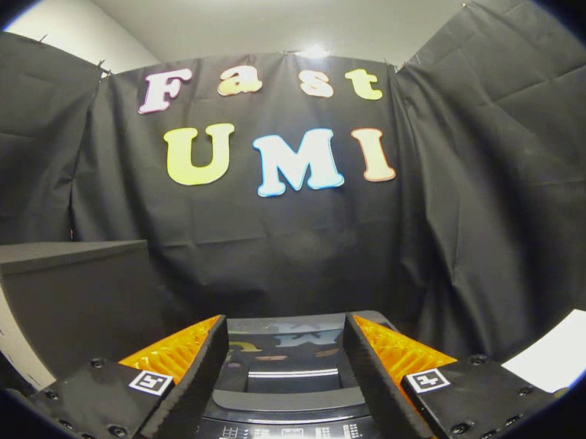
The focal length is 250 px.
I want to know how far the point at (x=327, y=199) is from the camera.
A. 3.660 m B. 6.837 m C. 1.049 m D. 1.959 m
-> C
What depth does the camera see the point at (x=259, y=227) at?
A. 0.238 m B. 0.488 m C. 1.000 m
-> C
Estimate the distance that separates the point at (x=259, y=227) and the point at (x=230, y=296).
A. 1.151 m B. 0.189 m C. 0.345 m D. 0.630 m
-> C
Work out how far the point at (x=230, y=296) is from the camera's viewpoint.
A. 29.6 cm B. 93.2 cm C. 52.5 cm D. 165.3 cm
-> B
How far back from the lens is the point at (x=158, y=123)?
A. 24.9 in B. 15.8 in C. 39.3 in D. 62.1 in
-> C
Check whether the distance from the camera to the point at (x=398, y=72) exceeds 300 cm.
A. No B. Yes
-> A
